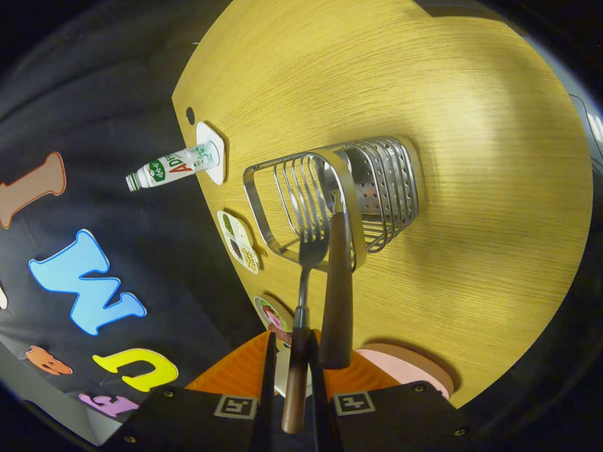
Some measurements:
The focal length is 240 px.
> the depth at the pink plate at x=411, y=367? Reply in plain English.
The camera is 20.2 centimeters from the pink plate at x=411, y=367.
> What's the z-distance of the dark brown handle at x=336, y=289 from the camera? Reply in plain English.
9.4 centimeters or so.
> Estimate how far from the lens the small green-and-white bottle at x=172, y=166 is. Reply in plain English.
That's 39.3 centimeters.
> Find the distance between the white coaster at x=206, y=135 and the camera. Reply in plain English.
Close to 44.9 centimeters.
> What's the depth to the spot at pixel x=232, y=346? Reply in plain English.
Roughly 70.5 centimeters from the viewpoint.
